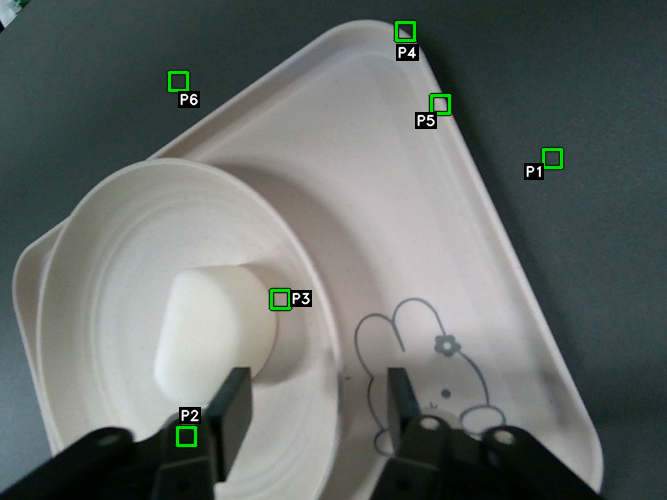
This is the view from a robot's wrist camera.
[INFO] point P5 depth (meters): 0.16
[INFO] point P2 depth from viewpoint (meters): 0.11
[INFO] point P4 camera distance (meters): 0.17
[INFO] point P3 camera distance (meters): 0.19
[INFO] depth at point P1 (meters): 0.15
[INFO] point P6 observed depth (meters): 0.22
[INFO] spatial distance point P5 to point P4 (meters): 0.04
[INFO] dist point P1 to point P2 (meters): 0.15
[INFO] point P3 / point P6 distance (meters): 0.13
